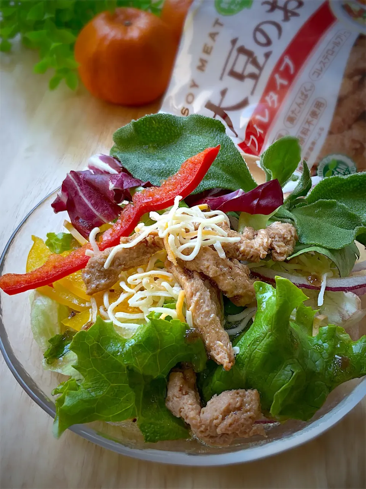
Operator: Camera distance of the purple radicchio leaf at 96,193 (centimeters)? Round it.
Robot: It's 33 cm away.
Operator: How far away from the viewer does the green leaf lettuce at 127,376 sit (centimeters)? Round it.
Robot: That's 26 cm.
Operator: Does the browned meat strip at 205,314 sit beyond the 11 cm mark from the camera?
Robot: Yep
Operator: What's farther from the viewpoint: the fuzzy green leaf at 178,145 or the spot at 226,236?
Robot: Farther: the fuzzy green leaf at 178,145
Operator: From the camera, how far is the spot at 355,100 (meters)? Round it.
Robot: It's 0.38 m away.
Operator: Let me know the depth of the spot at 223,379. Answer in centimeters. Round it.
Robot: The depth is 26 cm.
